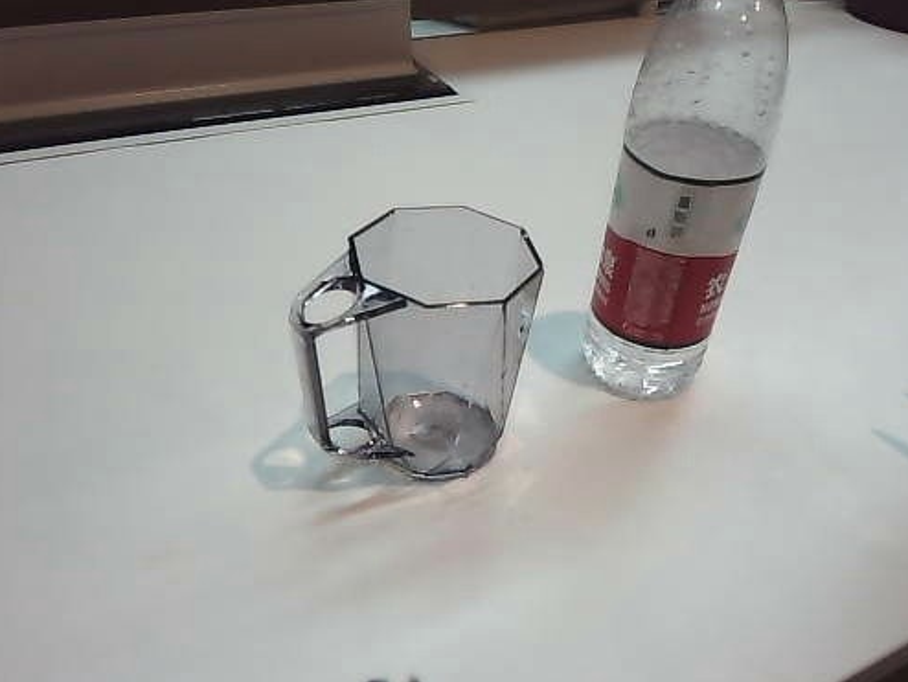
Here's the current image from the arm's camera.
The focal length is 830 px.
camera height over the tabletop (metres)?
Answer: 0.286 metres
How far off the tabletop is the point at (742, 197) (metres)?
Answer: 0.115 metres
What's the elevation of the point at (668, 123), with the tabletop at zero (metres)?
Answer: 0.148 metres
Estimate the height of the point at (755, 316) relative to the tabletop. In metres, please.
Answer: 0.000 metres
